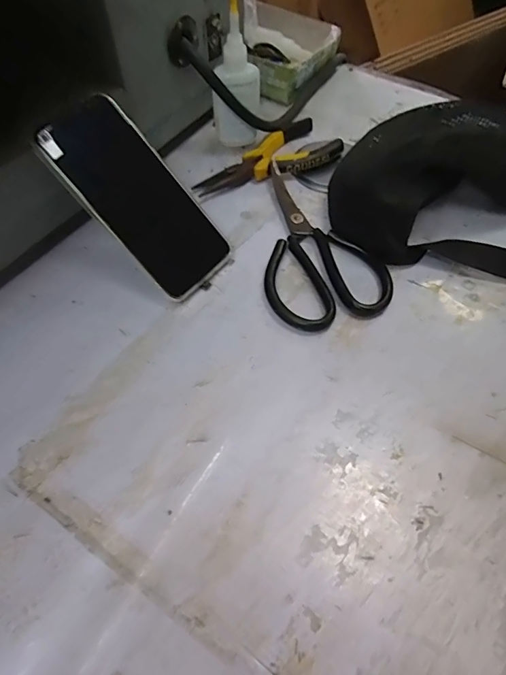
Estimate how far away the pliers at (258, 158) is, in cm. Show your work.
Edge pixels: (193, 191), (338, 138)
True size across the view ≈ 15.8 cm
Size in the image = √((338 - 193)² + (191 - 138)²) = 154 px
Focal length ≈ 420 px
Depth = focal length · true size / size in the image = 420 · 15.8 / 154 = 43.1 cm
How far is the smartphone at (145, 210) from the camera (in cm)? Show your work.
Edge pixels: (64, 115), (208, 281)
True size across the view ≈ 17.8 cm
Size in the image = √((208 - 64)² + (281 - 115)²) = 220 px
Depth = focal length · true size / size in the image = 420 · 17.8 / 220 = 34.0 cm
